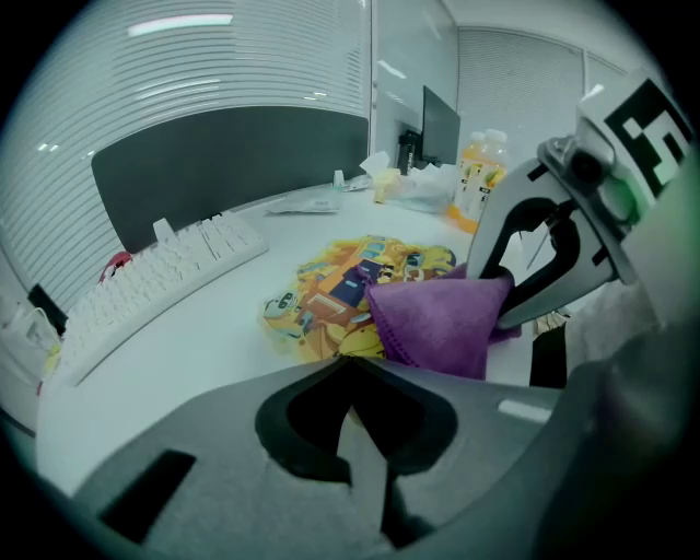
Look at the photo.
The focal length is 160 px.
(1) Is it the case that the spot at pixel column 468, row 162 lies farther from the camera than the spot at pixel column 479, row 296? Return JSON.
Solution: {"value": true}
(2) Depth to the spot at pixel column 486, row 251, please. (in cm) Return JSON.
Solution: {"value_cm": 9.5}
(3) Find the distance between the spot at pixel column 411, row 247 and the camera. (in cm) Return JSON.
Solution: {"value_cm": 23.3}
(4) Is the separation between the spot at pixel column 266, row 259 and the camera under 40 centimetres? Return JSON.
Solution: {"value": true}
